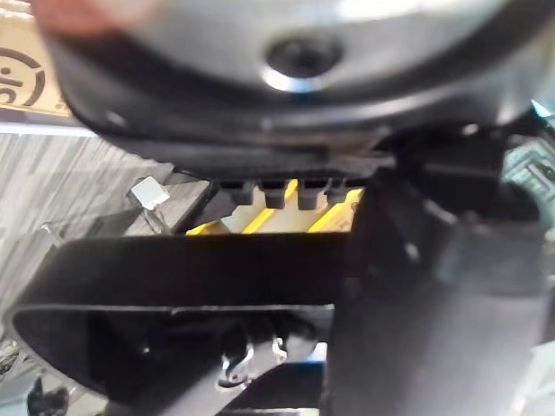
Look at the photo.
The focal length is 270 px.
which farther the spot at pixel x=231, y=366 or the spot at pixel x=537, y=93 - the spot at pixel x=231, y=366
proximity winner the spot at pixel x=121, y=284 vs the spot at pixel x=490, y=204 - the spot at pixel x=490, y=204
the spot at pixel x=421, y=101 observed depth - 4.8 cm
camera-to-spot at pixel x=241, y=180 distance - 8.6 cm
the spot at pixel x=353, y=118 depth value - 5.1 cm
